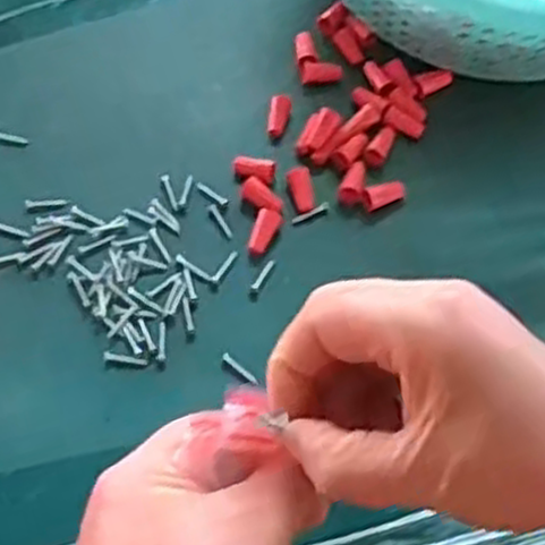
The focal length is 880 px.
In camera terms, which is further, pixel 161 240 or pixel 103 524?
pixel 161 240

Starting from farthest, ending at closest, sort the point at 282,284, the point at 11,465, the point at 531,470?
1. the point at 282,284
2. the point at 11,465
3. the point at 531,470

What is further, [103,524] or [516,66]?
[516,66]

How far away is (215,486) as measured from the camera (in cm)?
30.1

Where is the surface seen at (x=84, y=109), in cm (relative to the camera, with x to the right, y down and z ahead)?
(-10.5, -9.1, 49.0)

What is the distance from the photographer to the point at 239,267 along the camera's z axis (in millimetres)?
447

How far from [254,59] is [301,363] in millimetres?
266

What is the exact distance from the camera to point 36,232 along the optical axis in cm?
45.4

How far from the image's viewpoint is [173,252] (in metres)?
0.450

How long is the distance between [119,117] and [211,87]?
0.055 m

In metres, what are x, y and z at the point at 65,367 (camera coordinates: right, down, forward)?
(-0.099, 0.045, 0.421)

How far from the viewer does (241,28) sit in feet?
1.704

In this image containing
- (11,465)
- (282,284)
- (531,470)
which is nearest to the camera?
(531,470)

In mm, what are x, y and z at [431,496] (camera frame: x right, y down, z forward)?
(49, 70, 275)

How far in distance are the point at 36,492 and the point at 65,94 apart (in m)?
0.221

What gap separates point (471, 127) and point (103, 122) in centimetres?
20.6

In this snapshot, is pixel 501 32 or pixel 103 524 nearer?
pixel 103 524

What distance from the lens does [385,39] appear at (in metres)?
0.494

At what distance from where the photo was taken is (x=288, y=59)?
0.507 meters

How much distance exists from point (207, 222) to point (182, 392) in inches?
3.65

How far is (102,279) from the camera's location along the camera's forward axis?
440 mm

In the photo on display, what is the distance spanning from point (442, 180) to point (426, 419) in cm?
24.0

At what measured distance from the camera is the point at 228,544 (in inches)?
10.91
